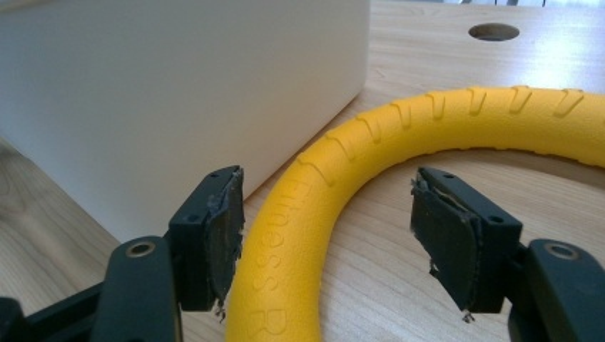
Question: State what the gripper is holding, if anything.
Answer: The gripper isn't holding anything; its jaws are open on either side of a curved yellow tube.

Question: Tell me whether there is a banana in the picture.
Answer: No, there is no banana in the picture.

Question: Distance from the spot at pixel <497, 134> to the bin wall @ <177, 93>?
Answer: 19.5 cm

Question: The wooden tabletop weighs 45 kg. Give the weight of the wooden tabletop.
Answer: 45 kg

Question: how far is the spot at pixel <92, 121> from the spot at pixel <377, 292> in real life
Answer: 15.6 cm

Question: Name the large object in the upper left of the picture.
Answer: It is a plain white box or bin.

